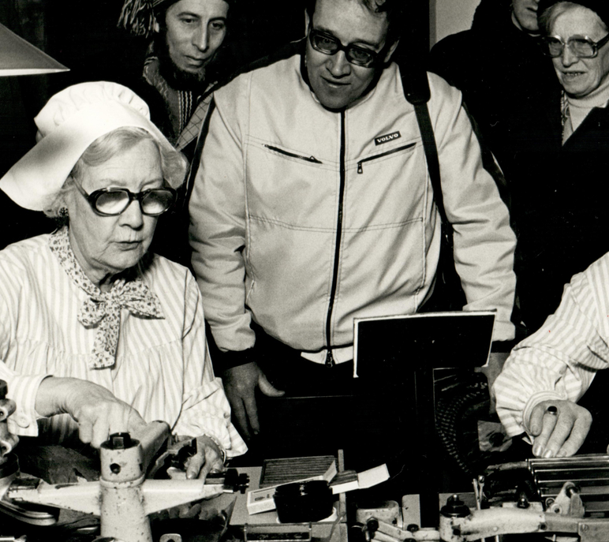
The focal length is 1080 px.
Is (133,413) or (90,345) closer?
(133,413)

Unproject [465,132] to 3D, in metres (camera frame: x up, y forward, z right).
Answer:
(0.41, 3.16, 0.47)

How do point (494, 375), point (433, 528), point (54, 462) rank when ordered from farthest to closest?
1. point (494, 375)
2. point (54, 462)
3. point (433, 528)

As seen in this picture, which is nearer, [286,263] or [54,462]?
[54,462]

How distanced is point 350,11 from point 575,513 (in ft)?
5.35

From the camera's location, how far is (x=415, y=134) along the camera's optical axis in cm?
315

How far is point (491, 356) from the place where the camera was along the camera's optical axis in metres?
3.07

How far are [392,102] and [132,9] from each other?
43.6 inches

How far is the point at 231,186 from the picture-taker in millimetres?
3177

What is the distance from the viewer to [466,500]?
219 cm

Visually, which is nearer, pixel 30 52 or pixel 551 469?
pixel 551 469

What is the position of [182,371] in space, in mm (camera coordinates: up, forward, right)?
(-240, 2622, -292)

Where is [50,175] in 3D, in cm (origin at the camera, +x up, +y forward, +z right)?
(21, 244, -56)

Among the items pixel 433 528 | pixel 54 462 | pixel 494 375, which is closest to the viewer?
pixel 433 528

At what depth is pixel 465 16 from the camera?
3.90 m

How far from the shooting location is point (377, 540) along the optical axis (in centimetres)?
187

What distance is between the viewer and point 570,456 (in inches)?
87.2

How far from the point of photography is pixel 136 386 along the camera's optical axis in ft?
8.33

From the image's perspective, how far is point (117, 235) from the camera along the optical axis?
2434mm

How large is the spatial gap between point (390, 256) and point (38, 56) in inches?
47.4

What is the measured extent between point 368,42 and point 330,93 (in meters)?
0.20

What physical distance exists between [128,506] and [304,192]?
5.15ft

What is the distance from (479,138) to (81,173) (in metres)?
1.27
